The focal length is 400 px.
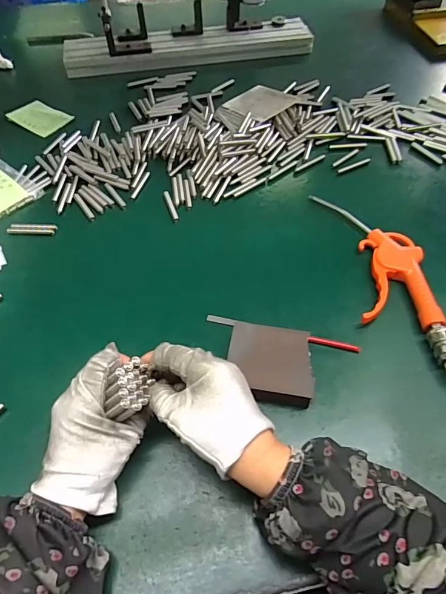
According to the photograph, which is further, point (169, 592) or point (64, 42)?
point (64, 42)

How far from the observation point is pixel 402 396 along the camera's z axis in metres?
0.377

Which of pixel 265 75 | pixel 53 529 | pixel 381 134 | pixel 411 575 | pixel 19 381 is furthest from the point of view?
pixel 265 75

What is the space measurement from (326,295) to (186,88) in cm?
52.1

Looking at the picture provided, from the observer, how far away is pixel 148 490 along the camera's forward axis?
33.5 centimetres

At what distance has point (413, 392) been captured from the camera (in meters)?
0.378

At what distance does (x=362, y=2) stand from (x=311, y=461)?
1.167m

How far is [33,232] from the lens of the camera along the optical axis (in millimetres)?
513

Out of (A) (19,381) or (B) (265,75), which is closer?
(A) (19,381)

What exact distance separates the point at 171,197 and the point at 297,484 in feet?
1.332

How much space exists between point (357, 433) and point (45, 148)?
604 mm

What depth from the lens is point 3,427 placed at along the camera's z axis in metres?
0.371

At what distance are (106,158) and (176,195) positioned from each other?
5.60 inches

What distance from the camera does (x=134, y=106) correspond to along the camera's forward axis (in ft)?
2.292

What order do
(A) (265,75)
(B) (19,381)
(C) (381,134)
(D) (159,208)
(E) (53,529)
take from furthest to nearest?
1. (A) (265,75)
2. (C) (381,134)
3. (D) (159,208)
4. (B) (19,381)
5. (E) (53,529)

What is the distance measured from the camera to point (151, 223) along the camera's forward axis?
0.527m

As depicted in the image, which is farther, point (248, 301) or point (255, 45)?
point (255, 45)

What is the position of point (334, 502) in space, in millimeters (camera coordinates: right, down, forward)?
(72, 132, 255)

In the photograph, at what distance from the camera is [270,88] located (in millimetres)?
725

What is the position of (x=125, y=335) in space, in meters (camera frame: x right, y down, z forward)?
(-0.105, 0.042, 0.432)

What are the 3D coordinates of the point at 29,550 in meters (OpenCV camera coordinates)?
(-0.124, 0.163, 0.259)

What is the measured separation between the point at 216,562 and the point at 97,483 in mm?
107

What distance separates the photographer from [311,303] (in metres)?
0.450
